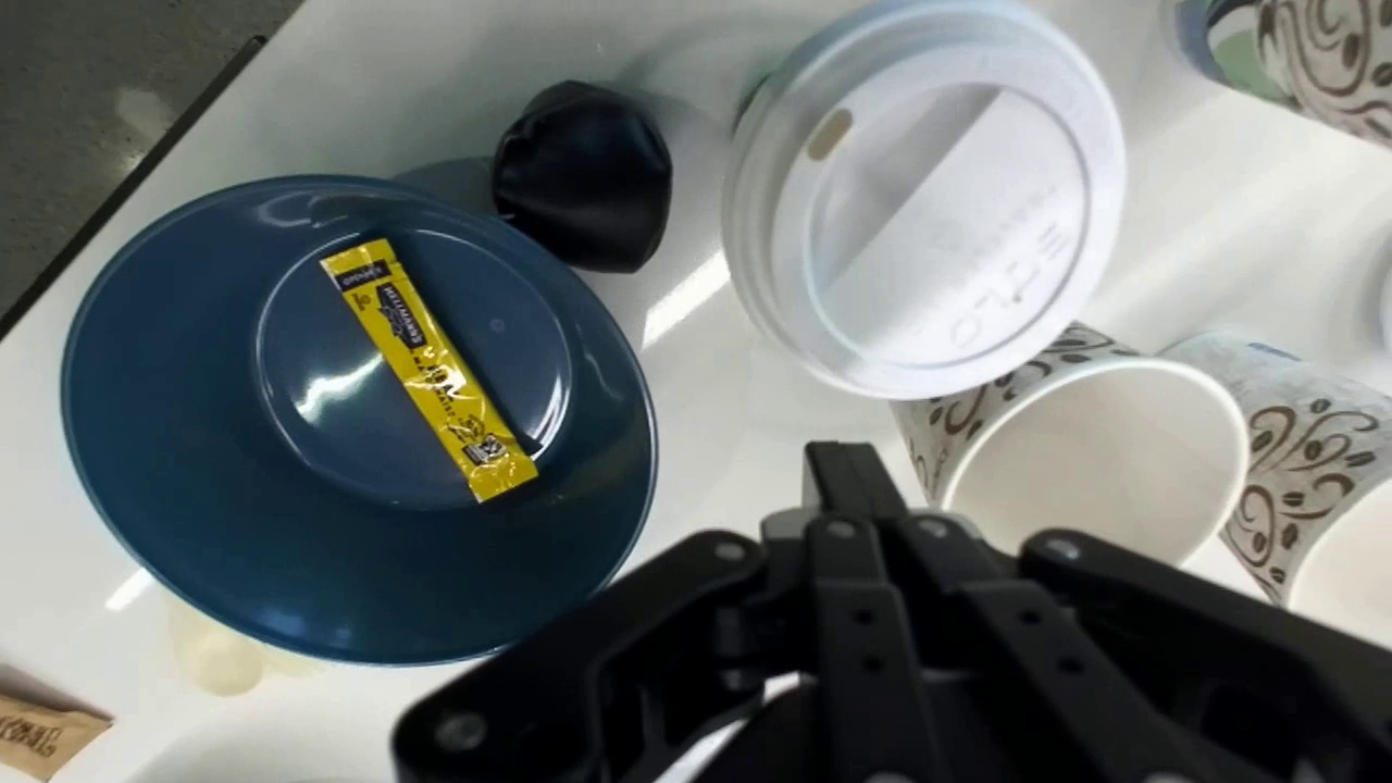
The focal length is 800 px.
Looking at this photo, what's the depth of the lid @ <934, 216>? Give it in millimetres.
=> 167 mm
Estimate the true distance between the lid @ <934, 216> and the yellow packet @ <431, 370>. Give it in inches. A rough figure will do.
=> 8 in
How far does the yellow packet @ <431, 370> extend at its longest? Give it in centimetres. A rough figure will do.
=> 11 cm
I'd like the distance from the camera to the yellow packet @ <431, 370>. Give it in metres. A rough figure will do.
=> 0.29 m
